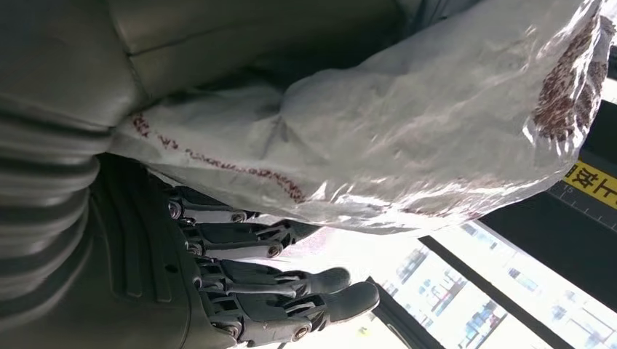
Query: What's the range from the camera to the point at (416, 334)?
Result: About 97.8 inches.
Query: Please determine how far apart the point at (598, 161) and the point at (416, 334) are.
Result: About 103.6 inches.
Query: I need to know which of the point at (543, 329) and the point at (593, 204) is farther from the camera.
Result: The point at (543, 329).
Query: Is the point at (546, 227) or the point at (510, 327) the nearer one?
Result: The point at (546, 227).
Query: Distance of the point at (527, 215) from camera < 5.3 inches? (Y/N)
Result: N.
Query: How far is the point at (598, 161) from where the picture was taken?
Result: About 10.3 inches.
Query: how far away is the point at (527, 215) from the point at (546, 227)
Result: About 0.6 inches.
